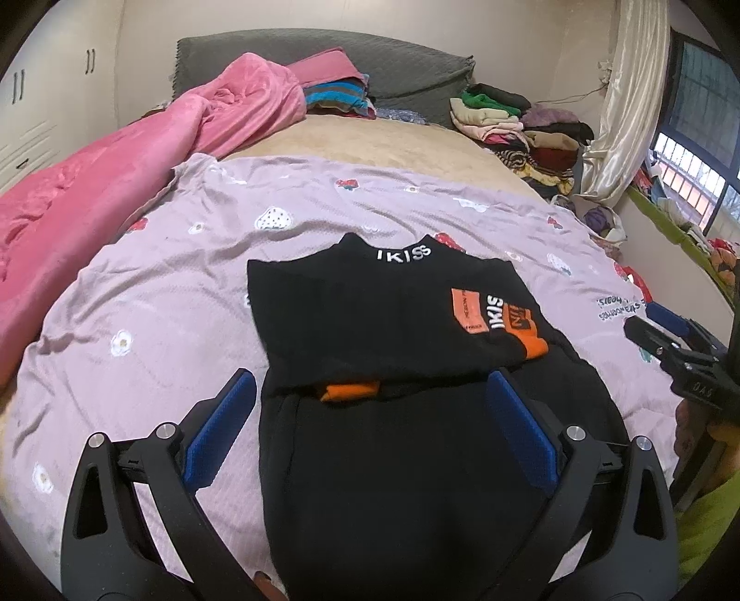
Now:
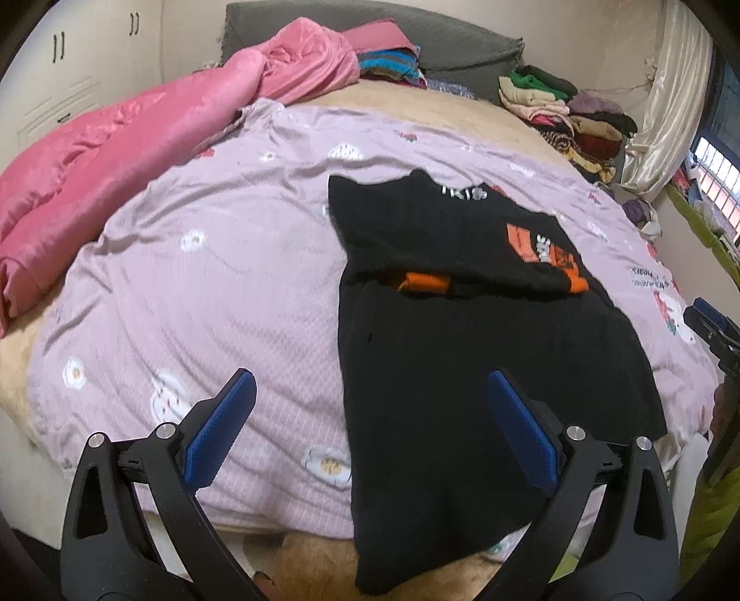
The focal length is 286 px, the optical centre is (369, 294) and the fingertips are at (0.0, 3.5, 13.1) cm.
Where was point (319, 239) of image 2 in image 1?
[240, 340]
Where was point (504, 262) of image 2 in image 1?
[447, 345]
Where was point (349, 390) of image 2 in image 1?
[271, 517]
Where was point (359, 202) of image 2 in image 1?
[278, 293]
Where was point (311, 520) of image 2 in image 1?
out of view
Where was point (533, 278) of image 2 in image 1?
[481, 358]
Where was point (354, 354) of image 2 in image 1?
[275, 483]
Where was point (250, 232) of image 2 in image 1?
[173, 333]
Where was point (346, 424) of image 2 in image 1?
[270, 549]
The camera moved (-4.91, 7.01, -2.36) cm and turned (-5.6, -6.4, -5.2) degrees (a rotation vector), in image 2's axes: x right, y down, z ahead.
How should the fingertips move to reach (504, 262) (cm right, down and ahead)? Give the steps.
Same point in image 1: (447, 345)
Lens distortion: too large to triangulate
Depth ≈ 30.7 cm
Right of the camera ≈ 15.9 cm
Down from the camera ≈ -3.8 cm
From the fingertips = (right, down, depth) - fingertips = (15.9, -3.8, 30.7) - (0.0, 3.5, 13.1) = (15.9, -7.3, 17.6) cm
Would closing now pinch that exact spot? no
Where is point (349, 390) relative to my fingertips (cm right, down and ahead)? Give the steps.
Same point in image 1: (271, 517)
Lens distortion: too large to triangulate
Depth ≈ 17.7 cm
Right of the camera ≈ -1.3 cm
Down from the camera ≈ 6.2 cm
From the fingertips = (right, down, depth) - fingertips = (-1.3, 6.2, 17.7) - (0.0, 3.5, 13.1) = (-1.3, 2.7, 4.6) cm
Would closing now pinch that exact spot? no
